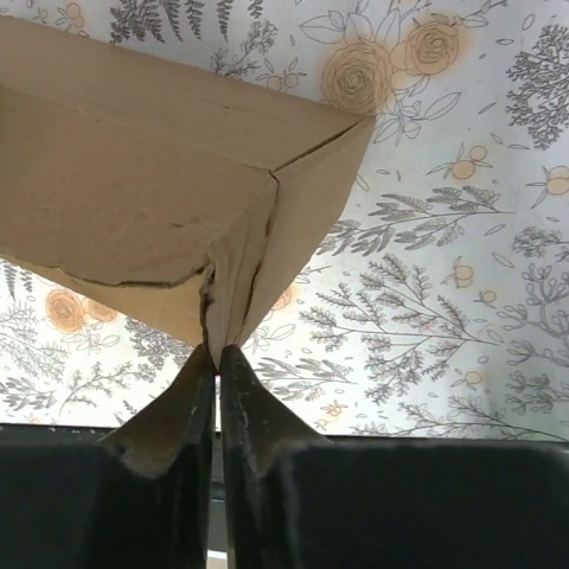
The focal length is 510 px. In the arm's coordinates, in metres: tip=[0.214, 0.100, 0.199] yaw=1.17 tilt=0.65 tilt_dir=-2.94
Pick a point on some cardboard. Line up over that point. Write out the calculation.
Cardboard: at (147, 177)
Spot straight below the gripper: (346, 217)
Gap right in the picture ≈ -0.015 m
Gap up in the picture ≈ 0.051 m
Picture right, in the arm's axes = (cos(yaw), sin(yaw)) = (cos(1.17), sin(1.17)) = (0.390, 0.921)
Picture up, in the arm's axes = (-sin(yaw), cos(yaw)) = (-0.921, 0.390)
Move = gap right * picture right + gap up * picture up = -0.015 * (0.390, 0.921) + 0.051 * (-0.921, 0.390) = (-0.053, 0.006) m
Goal = tip + move = (0.214, 0.100) + (-0.053, 0.006) = (0.161, 0.106) m
Length of the move = sqrt((-0.053)^2 + 0.006^2) = 0.053 m
Lined up before the move (within 0.02 m)? 0.053 >= 0.02, so no
